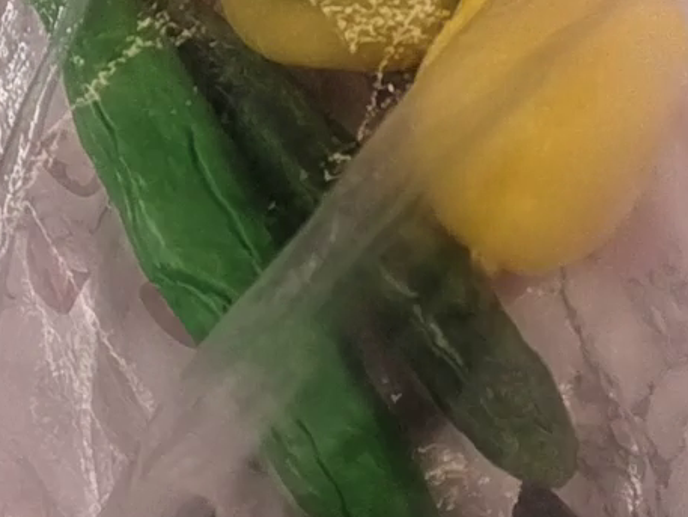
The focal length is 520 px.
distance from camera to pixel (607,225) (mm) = 100
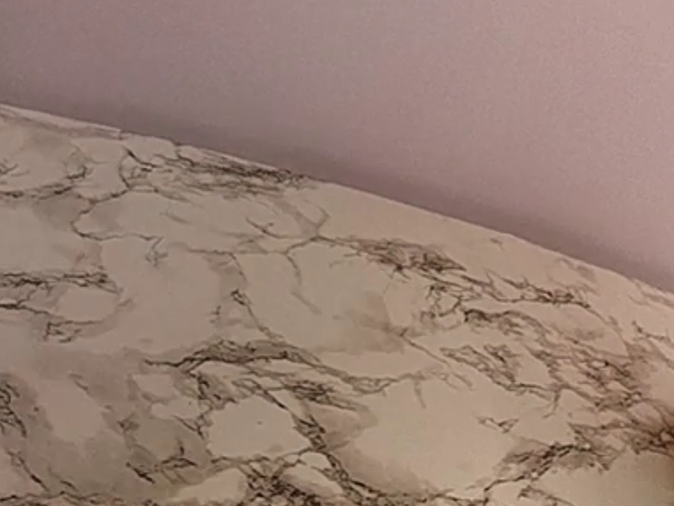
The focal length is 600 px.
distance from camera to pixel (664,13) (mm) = 421
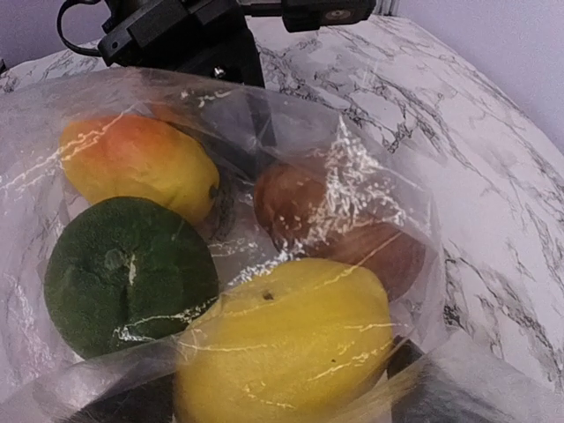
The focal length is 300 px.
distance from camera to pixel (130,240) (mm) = 107
